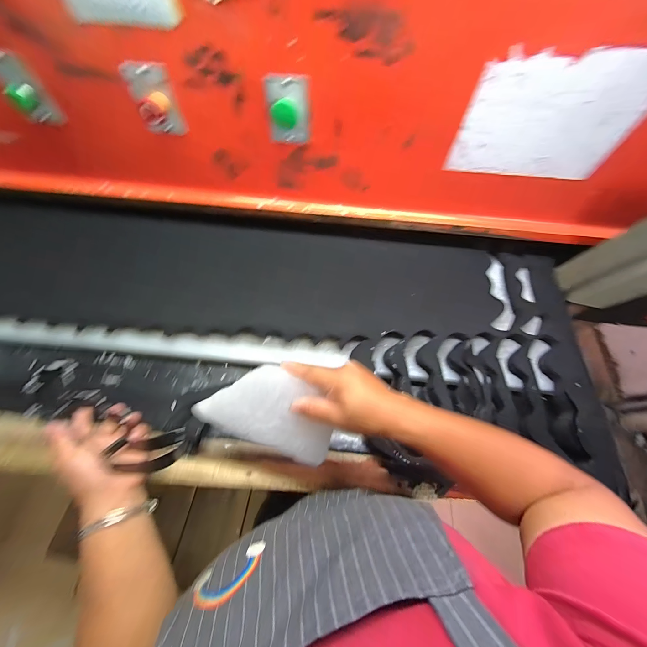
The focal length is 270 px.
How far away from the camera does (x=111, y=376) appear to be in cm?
53.1

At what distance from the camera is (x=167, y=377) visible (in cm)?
53.9

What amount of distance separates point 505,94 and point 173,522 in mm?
1594

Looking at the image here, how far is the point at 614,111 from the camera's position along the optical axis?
1.293 feet

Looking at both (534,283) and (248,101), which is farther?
(534,283)

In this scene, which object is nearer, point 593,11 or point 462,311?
point 593,11

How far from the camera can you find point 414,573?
193 mm

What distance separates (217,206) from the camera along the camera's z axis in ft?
1.96

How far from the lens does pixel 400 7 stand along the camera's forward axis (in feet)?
1.05

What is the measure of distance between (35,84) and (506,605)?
85.2 centimetres

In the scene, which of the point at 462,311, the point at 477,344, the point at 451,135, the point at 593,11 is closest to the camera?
the point at 593,11

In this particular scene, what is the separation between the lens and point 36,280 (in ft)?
2.71

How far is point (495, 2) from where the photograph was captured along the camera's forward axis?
311mm

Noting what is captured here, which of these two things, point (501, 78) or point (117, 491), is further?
point (501, 78)

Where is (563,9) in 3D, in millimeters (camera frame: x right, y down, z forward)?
(274, -359, 311)

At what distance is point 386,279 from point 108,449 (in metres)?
0.62

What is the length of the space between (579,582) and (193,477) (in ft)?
1.47

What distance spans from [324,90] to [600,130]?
0.42 m

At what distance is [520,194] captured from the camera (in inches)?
20.42

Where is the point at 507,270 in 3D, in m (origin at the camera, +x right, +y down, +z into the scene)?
(0.418, -0.121, 0.619)

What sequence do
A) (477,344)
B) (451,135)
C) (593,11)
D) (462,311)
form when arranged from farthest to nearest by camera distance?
(462,311), (477,344), (451,135), (593,11)

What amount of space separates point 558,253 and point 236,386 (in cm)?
71.5

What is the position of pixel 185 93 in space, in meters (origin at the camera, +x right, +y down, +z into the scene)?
(-0.215, -0.357, 0.423)
